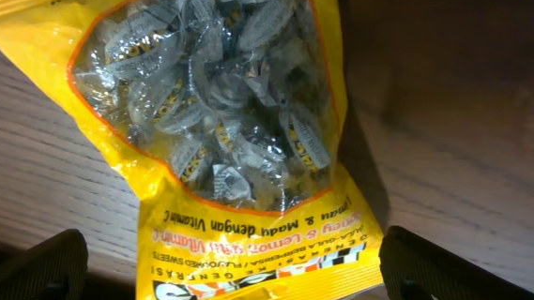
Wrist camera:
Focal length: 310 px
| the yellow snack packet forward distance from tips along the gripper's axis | 22mm |
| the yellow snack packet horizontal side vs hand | Left |
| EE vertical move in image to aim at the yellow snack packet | Up |
